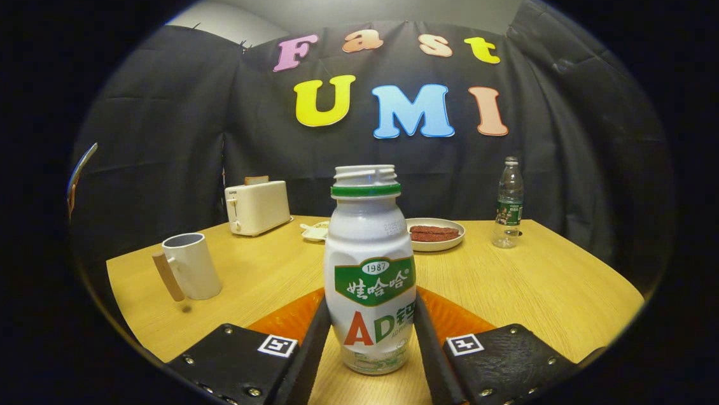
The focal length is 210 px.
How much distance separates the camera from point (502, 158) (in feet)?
2.386

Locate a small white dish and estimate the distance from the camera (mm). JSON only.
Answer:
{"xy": [315, 231], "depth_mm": 572}

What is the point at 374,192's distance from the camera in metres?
0.101

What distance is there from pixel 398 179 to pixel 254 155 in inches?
32.75

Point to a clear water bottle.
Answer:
[509,203]

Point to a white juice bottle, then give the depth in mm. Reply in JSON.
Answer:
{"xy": [369, 269], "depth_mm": 98}

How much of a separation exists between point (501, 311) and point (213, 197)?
149.4cm

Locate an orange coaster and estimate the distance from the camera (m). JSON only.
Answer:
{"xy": [286, 319], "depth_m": 0.095}

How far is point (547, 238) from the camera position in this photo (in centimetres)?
37.8

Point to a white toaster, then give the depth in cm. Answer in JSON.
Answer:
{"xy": [257, 207], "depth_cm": 59.4}

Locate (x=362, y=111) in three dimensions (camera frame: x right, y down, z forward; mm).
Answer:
(7, -481, 882)

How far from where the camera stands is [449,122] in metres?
0.776

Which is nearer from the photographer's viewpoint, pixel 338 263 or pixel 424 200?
pixel 338 263

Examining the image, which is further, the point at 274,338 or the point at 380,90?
the point at 380,90

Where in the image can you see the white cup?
(192,266)

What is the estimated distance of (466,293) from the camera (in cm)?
24.9

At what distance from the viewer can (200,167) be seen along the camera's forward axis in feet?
3.370

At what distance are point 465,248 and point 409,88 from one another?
81.4 cm

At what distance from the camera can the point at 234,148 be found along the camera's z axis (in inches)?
44.62

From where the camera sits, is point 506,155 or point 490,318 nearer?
point 490,318

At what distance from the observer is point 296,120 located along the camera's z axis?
0.990 m

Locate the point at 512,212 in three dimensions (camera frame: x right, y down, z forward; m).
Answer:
(0.318, 0.022, 0.351)

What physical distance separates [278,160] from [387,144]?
1.898ft
